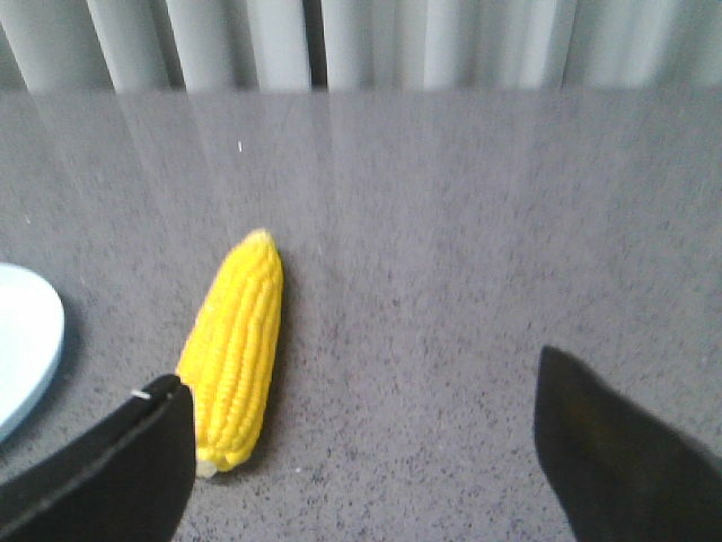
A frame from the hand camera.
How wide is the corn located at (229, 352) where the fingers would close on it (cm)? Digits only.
4.9
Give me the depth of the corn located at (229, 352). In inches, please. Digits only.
11.7
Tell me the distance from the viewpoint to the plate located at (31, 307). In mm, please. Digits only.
374
